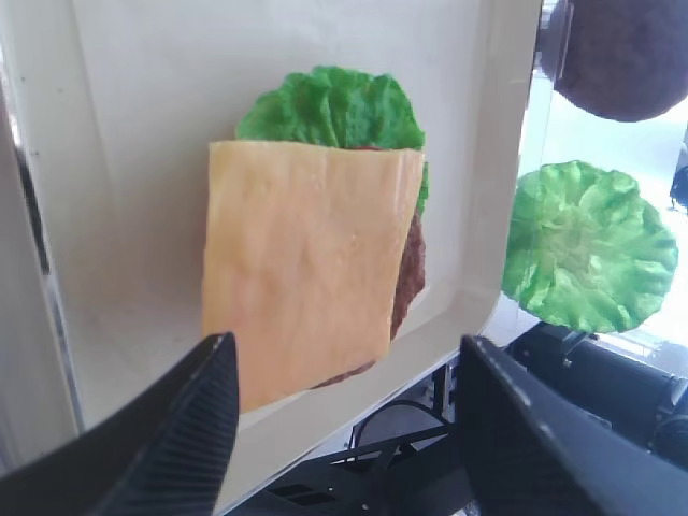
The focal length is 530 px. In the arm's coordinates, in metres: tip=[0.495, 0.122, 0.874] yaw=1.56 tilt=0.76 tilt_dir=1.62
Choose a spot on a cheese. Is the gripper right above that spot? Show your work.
Cheese: pixel (306, 238)
Where the gripper would land: (238, 294)
Gap right in the image ≈ 0.025 m
Gap up in the image ≈ 0.011 m
Image right, in the arm's axes = (cos(yaw), sin(yaw)) = (cos(1.56), sin(1.56)) = (0.011, 1.000)
Image up, in the arm's axes = (-sin(yaw), cos(yaw)) = (-1.000, 0.011)
Move = gap right × image right + gap up × image up = 0.025 × (0.011, 1.000) + 0.011 × (-1.000, 0.011) = (-0.011, 0.025) m
New position = tip + move = (0.495, 0.122) + (-0.011, 0.025) = (0.484, 0.147) m
Length of the move = √((-0.011)² + 0.025²) = 0.027 m
Lined up (within 0.02 m)? 0.027 ≥ 0.02, so no
